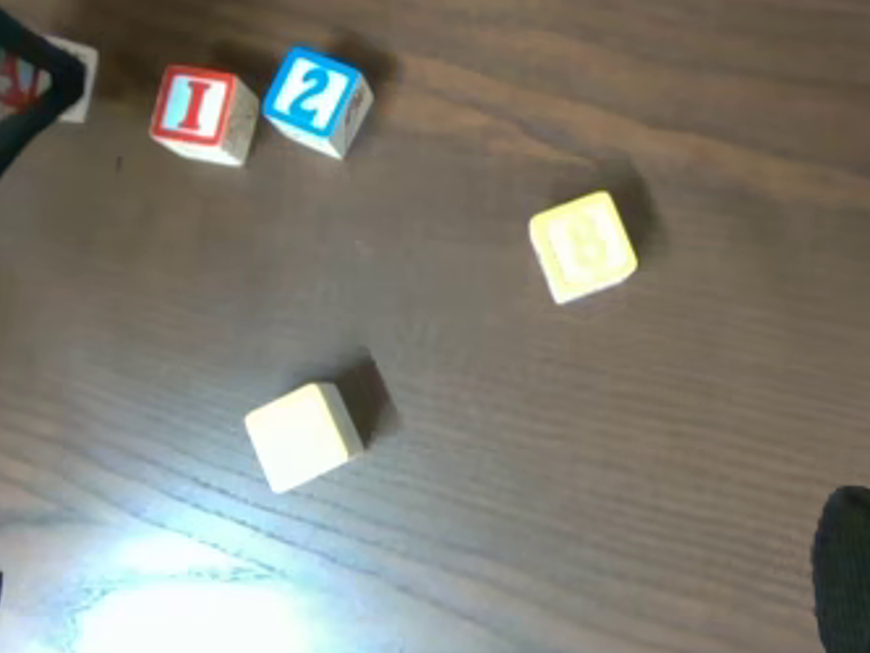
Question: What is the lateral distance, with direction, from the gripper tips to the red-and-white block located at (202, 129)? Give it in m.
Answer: Left by 0.073 meters.

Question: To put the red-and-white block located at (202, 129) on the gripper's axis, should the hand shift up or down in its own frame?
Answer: Down.

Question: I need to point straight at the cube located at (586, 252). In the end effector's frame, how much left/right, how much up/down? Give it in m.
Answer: Right by 0.067 meters, then down by 0.053 meters.

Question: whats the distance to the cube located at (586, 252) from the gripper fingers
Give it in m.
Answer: ~0.213 meters.

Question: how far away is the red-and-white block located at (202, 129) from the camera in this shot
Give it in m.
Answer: ~0.325 meters.

